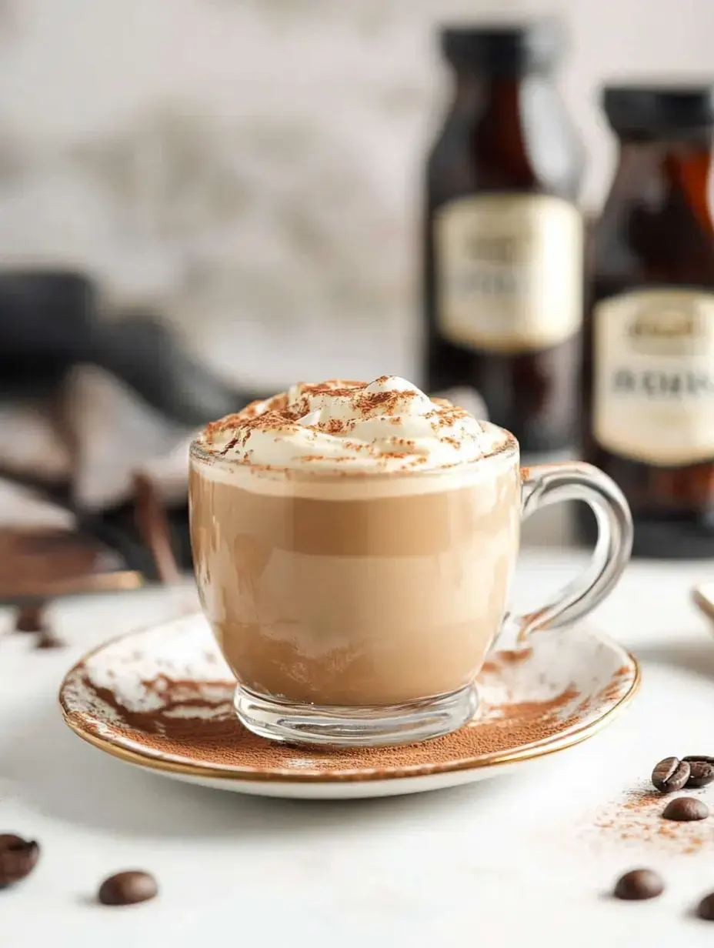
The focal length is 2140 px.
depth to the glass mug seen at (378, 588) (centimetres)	52.5
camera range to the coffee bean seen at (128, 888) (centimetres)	47.3
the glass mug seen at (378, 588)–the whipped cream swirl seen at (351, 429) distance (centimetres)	4.1
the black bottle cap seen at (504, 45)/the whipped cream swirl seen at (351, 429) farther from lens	black bottle cap
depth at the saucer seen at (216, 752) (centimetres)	52.4
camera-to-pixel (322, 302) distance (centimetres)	113.0
